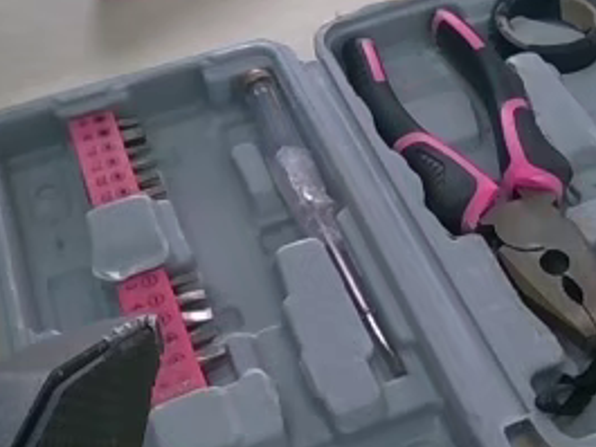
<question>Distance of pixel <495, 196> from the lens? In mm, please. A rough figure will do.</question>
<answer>About 284 mm.</answer>
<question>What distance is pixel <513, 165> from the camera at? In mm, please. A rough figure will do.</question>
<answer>About 289 mm.</answer>
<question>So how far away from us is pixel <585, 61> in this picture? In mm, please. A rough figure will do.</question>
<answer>About 335 mm.</answer>
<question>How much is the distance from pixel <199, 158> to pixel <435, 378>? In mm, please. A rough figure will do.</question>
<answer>About 124 mm.</answer>
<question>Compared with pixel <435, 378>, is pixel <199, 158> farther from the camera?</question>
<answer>Yes.</answer>
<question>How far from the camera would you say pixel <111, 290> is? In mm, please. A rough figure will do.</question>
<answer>About 280 mm.</answer>
